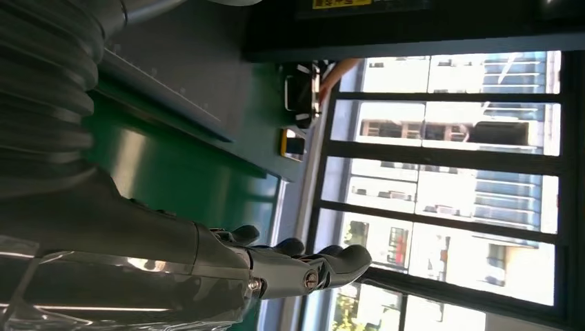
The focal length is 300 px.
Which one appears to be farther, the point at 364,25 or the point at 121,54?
the point at 364,25

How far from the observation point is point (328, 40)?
0.499m

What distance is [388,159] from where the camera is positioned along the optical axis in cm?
288.7

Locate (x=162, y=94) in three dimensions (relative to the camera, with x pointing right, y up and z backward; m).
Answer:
(-0.170, 0.099, -0.388)

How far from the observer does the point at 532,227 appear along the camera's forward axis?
7.769ft

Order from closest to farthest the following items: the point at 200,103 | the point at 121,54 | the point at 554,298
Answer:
1. the point at 121,54
2. the point at 200,103
3. the point at 554,298

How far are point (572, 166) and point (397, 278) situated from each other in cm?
167.2

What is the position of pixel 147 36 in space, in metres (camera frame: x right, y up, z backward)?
(-0.175, 0.162, -0.357)

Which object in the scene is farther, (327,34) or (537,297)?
(537,297)

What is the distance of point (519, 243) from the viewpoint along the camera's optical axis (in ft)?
7.808

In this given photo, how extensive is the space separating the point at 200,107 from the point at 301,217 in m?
2.242

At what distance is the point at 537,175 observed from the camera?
2424 mm

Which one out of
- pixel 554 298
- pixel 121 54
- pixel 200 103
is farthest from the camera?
pixel 554 298

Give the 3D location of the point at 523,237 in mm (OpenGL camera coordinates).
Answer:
(1874, -550, -2372)

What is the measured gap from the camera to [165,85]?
15.33 inches

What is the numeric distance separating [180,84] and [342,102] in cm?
291.9

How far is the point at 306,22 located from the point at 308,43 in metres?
0.042

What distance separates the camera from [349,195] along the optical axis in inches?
115.62

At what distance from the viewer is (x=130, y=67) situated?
1.120 ft

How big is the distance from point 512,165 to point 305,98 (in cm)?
249.8

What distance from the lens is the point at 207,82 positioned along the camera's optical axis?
46.6 centimetres

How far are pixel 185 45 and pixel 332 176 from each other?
8.796 ft

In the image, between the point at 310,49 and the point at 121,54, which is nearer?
the point at 121,54
